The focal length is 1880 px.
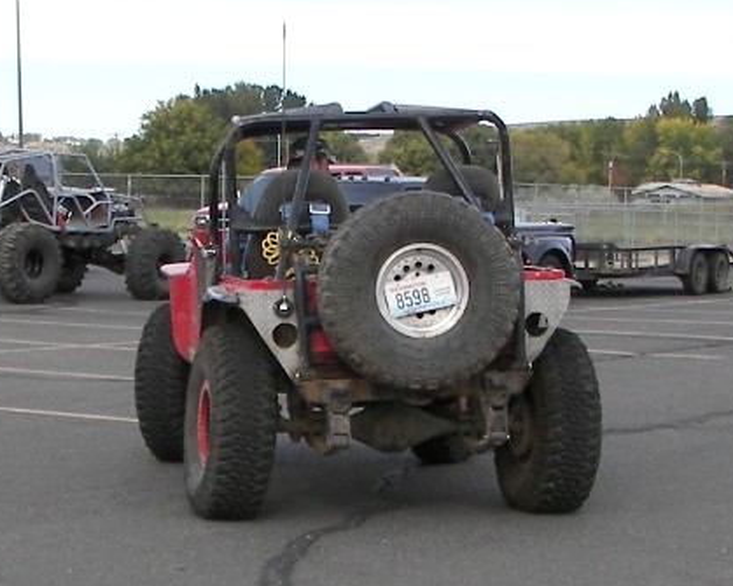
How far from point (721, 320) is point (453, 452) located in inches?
546

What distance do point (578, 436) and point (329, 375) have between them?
49.8 inches

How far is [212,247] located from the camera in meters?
10.4

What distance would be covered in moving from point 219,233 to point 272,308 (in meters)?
1.36

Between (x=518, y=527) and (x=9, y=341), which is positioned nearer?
(x=518, y=527)

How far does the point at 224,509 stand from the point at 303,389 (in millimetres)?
721

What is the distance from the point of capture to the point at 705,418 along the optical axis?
13617mm

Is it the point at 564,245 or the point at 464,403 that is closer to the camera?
the point at 464,403

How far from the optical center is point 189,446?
384 inches

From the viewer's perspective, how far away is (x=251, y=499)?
30.0ft

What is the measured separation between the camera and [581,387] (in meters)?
9.35

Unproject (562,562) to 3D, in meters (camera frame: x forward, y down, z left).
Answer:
(8.41, 1.21, -0.88)

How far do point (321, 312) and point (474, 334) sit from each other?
2.43ft

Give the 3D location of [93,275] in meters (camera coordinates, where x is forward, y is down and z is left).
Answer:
(34.49, -0.32, 5.00)

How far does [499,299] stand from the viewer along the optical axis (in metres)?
8.93

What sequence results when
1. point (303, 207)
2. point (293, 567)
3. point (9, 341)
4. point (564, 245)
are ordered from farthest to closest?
point (564, 245)
point (9, 341)
point (303, 207)
point (293, 567)

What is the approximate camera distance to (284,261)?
30.7 ft

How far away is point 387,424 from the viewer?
925cm

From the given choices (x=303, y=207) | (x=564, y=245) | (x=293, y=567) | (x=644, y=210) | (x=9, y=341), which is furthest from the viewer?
(x=644, y=210)

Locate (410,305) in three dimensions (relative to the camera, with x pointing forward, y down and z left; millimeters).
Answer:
(8897, 58, -207)

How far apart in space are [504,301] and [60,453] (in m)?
3.86

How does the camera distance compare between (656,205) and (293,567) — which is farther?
(656,205)

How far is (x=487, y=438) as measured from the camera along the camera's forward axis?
919 centimetres
